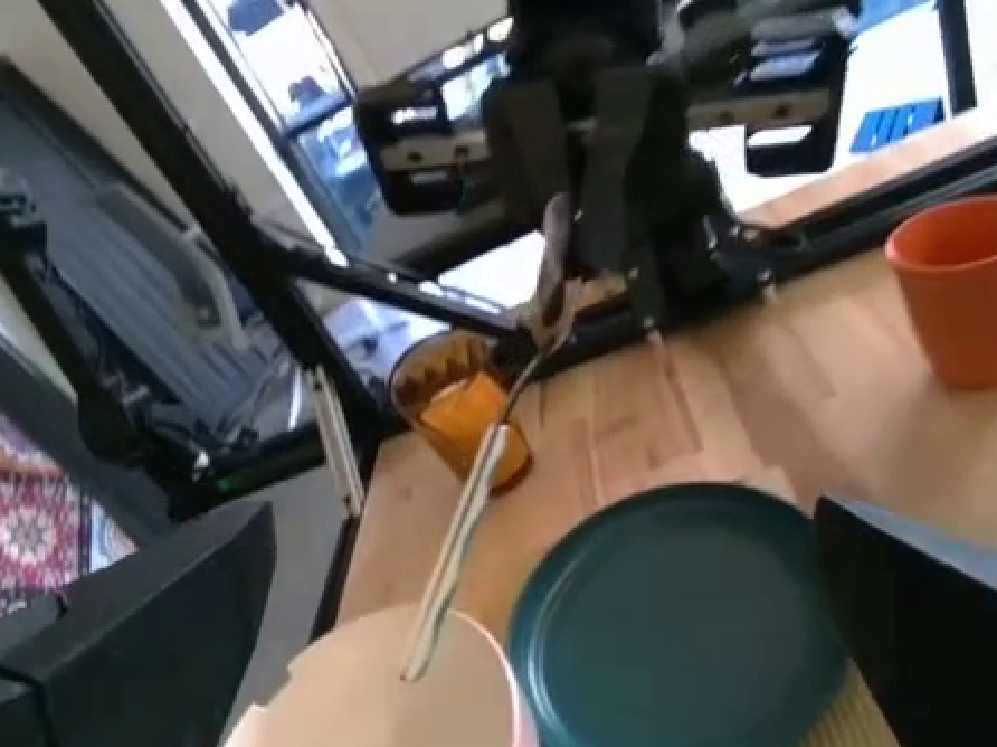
Looking at the wrist camera feed, what's the up/down separation between the dark teal plate seen at 676,645 and the gripper's pointing line, in millimetres? Answer in JSON. Use signs: + is down.

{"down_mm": 219}

Robot, how far forward along the gripper's pointing direction is the dark teal plate seen at 676,645 from your fingertips, in millimetres? Answer in JSON.

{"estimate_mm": 247}

In the left-right direction, how far is the dark teal plate seen at 676,645 from the fingers, in millimetres? Answer in JSON. Count right as positive.

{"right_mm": 101}

What advance is still needed to bring the fingertips level with the red cup seen at 969,289, in millimetres? Answer in JSON.

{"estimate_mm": 320}

